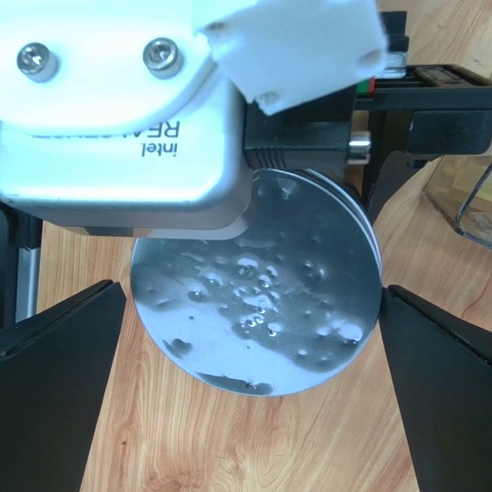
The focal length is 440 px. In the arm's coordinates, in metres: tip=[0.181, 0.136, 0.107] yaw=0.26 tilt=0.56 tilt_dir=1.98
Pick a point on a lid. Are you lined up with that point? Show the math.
Lid: pixel (260, 281)
Spot straight below the gripper: (248, 295)
Offset right in the picture ≈ 0.004 m
Offset up in the picture ≈ 0.007 m
Picture right, in the arm's axes = (cos(yaw), sin(yaw)) = (cos(0.26), sin(0.26)) = (0.966, 0.257)
Picture up, in the arm's axes = (-sin(yaw), cos(yaw)) = (-0.257, 0.966)
Move = offset right × picture right + offset up × picture up = 0.004 × (0.966, 0.257) + 0.007 × (-0.257, 0.966) = (0.002, 0.008) m
New position = tip + move = (0.181, 0.136) + (0.002, 0.008) = (0.183, 0.144) m
Length of the move = √(0.002² + 0.008²) = 0.008 m
Lined up (within 0.02 m)? 0.008 < 0.02, so yes
